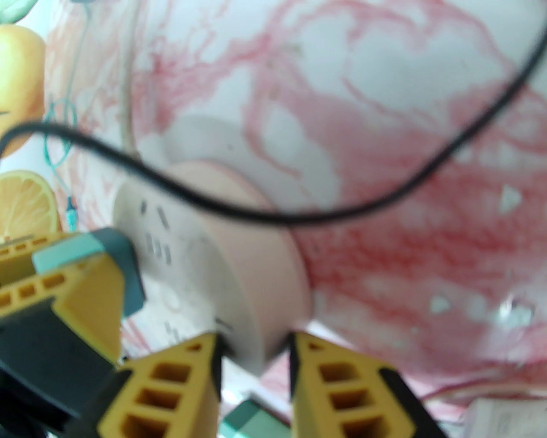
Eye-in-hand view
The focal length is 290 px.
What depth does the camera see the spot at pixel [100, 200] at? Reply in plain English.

From the lens, the spot at pixel [100, 200] is about 21.9 centimeters away.

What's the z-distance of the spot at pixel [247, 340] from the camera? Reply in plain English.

The camera is separated from the spot at pixel [247, 340] by 8.2 centimeters.

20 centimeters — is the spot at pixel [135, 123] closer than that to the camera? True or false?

True.

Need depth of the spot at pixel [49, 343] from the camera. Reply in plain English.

In this image, the depth of the spot at pixel [49, 343] is roughly 6.1 centimeters.

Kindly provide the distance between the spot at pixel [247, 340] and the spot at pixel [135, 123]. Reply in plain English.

From the spot at pixel [247, 340] to the spot at pixel [135, 123] it is 12.6 centimeters.

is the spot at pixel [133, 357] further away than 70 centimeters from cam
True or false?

False.

